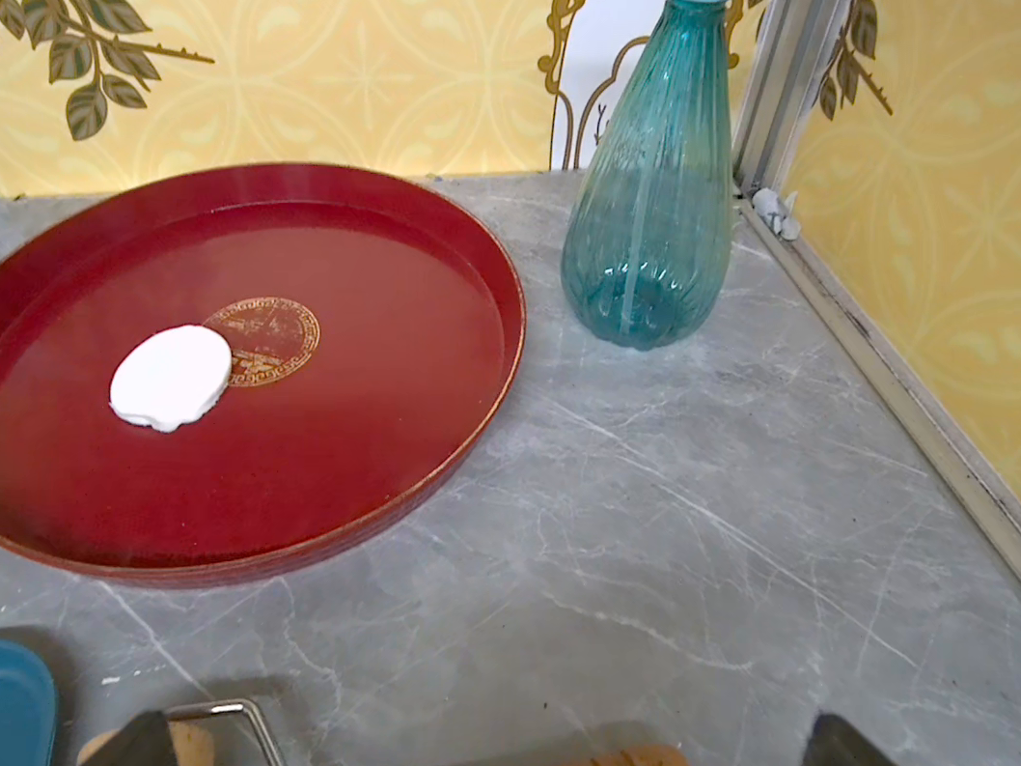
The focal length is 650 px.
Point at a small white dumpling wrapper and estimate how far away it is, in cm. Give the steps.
Position in the image: (172, 375)
Endpoints: (128, 422), (217, 333)
Size in the image = √((217 − 128)² + (422 − 333)²) = 126 px
True size ≈ 6.3 cm
Depth = focal length × true size / size in the image = 650 × 6.3 / 126 = 32.5 cm
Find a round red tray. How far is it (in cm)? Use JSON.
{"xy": [352, 282], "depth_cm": 40.8}
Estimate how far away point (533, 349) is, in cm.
37.8
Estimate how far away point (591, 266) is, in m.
0.366
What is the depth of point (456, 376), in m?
0.357
